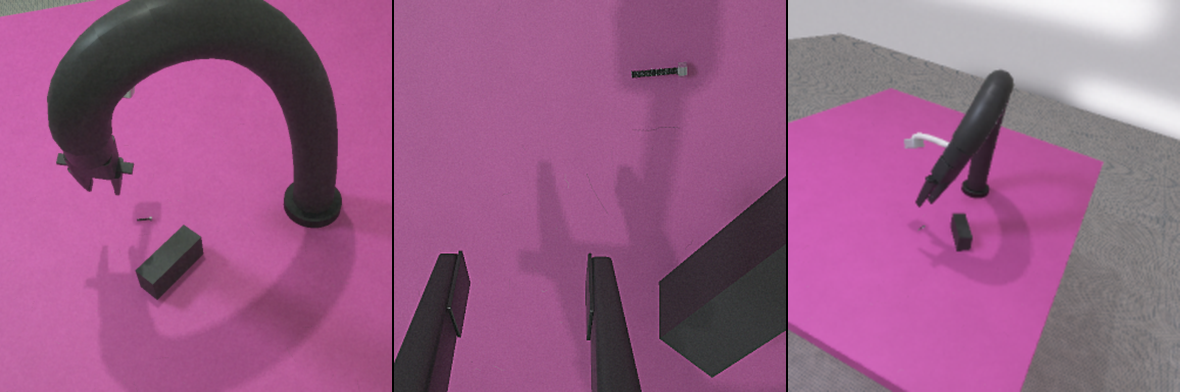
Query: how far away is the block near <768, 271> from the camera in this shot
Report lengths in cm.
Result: 20.2
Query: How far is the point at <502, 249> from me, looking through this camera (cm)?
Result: 27.3
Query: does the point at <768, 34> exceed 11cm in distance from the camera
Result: Yes.
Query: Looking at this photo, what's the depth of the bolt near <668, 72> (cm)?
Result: 21.0
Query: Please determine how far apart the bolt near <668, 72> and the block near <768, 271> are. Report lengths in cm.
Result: 9.9
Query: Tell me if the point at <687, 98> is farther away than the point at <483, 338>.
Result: No.
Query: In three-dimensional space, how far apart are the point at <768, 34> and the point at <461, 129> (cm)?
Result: 15.5
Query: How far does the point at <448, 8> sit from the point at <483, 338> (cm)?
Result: 21.1
